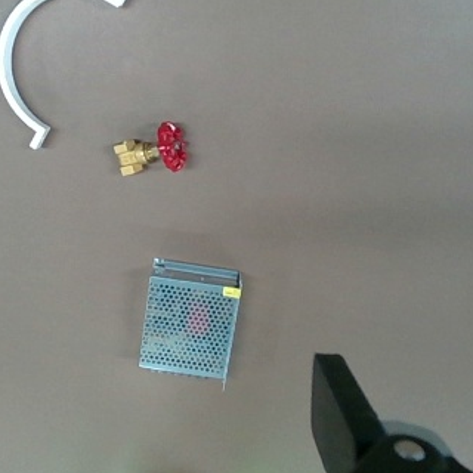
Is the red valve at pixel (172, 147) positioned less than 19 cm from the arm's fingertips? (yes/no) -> no
